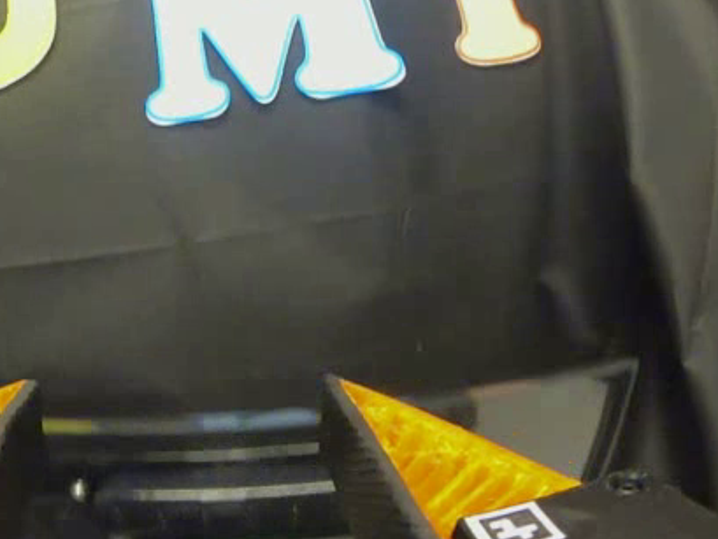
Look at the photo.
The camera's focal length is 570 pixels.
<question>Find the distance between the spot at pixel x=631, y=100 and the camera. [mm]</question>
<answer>Looks like 755 mm.</answer>
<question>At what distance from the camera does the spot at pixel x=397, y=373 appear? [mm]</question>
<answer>Maybe 829 mm.</answer>
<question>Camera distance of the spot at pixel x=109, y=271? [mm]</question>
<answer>I'd say 690 mm.</answer>
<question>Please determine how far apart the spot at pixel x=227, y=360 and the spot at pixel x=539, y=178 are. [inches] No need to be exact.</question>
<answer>They're about 22 in apart.</answer>
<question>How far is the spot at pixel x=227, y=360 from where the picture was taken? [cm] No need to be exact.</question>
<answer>Roughly 75 cm.</answer>
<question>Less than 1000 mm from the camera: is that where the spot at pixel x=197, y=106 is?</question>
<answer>yes</answer>
